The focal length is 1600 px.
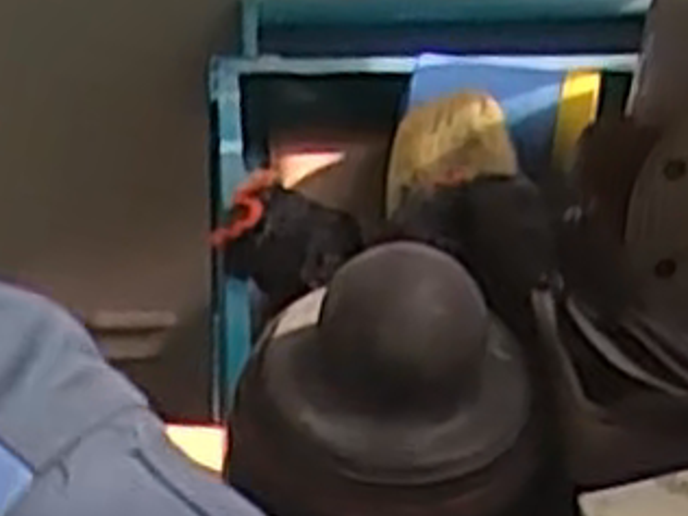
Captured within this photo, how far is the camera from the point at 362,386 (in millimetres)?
550

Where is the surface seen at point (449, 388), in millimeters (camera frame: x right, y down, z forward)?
(36, 45, 551)

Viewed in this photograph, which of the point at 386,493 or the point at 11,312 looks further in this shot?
the point at 386,493

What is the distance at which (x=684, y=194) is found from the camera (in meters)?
0.658

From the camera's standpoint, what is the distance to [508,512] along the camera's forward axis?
1.810ft

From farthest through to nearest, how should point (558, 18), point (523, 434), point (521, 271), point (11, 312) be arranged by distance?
1. point (558, 18)
2. point (521, 271)
3. point (523, 434)
4. point (11, 312)

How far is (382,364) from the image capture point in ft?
1.792

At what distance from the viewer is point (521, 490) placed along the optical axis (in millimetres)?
547

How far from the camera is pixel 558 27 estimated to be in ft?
2.717

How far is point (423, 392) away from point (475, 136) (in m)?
0.214

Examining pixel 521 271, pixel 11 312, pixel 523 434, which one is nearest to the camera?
pixel 11 312

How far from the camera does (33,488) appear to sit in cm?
30.4

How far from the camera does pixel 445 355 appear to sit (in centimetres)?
55.2

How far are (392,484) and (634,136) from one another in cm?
18.7

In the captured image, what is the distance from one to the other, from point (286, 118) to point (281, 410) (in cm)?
32.3

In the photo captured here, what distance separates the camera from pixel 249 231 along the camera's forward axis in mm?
687

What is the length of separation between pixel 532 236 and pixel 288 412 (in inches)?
4.70

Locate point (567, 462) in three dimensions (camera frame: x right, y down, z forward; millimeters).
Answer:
(75, 69, 541)

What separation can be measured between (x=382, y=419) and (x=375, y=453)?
12 mm

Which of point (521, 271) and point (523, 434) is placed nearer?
point (523, 434)

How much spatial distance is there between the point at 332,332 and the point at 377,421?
0.035 meters

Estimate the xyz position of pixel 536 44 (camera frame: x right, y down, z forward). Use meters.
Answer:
(0.095, -0.105, 0.804)
